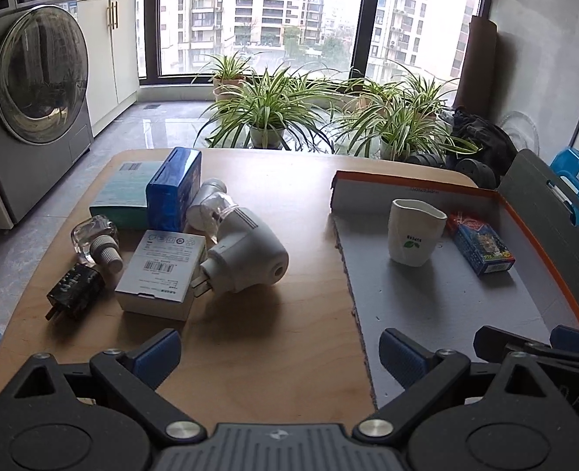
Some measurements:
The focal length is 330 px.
Query: Identify the one closer to the camera: the spot at pixel x=368, y=33 or the spot at pixel x=531, y=366.
Result: The spot at pixel x=531, y=366
Query: Identify the one closer to the camera: the spot at pixel x=458, y=265 or the spot at pixel x=5, y=277.
Result: The spot at pixel x=458, y=265
Query: Identify the one closer to the camera: the spot at pixel x=519, y=118 or the spot at pixel x=310, y=370.
Result: The spot at pixel x=310, y=370
Query: Estimate depth: the spot at pixel x=261, y=233.
Result: 25.7 centimetres
Query: What is the direct line distance between the spot at pixel x=458, y=265 and the spot at pixel x=310, y=370?
Result: 20.6 centimetres
Query: Length of the straight line joining the spot at pixel x=261, y=233 and the spot at pixel x=531, y=366?
Result: 21.2 centimetres
